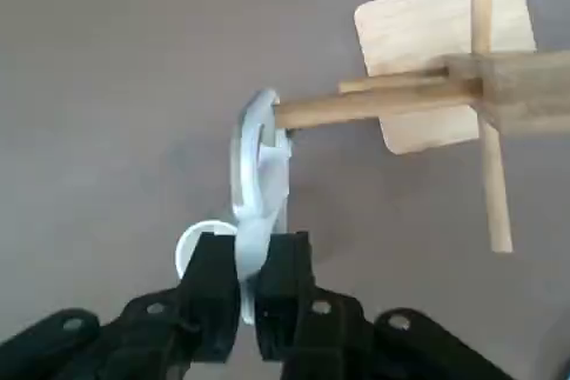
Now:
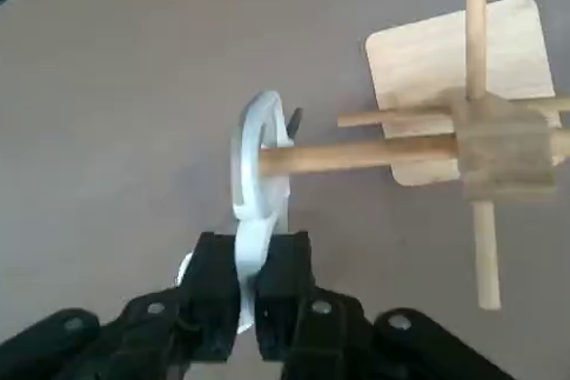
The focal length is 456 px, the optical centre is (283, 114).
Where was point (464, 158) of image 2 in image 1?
[501, 92]
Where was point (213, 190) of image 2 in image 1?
[206, 168]
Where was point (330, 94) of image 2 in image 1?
[321, 67]
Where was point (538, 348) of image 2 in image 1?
[528, 302]
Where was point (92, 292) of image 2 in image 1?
[84, 279]
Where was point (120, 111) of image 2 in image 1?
[106, 93]
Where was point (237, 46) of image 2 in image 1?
[226, 23]
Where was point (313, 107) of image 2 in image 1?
[304, 81]
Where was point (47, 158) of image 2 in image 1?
[31, 145]
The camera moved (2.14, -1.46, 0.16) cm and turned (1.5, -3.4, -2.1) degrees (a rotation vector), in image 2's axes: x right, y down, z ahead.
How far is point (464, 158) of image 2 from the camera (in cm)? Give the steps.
Match in image 1: (501, 92)
Lens distortion: small
Without the rotation = (501, 92) rotated by (-1.5, 3.4, 2.1) degrees = (536, 112)
Parallax in x = 536 - 464 = 72 px
Pixels from centre = 536 - 283 = 253 px
Depth = (focal length · move right - pixels from centre · move ahead) / parallax = (456 · 2.14 - 253 · 0.16) / 72 = (975.84 - 40.48) / 72 = 935.36 / 72 = 13.0 cm
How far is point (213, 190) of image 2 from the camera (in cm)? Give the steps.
Match in image 1: (206, 168)
Lens distortion: small
Without the rotation = (206, 168) rotated by (-1.5, 3.4, 2.1) degrees = (231, 177)
Parallax in x = 231 - 213 = 18 px
Pixels from centre = 231 - 283 = -52 px
Depth = (focal length · move right - pixels from centre · move ahead) / parallax = (456 · 2.14 - (-52) · 0.16) / 18 = (975.84 - (-8.32)) / 18 = 984.16 / 18 = 54.7 cm
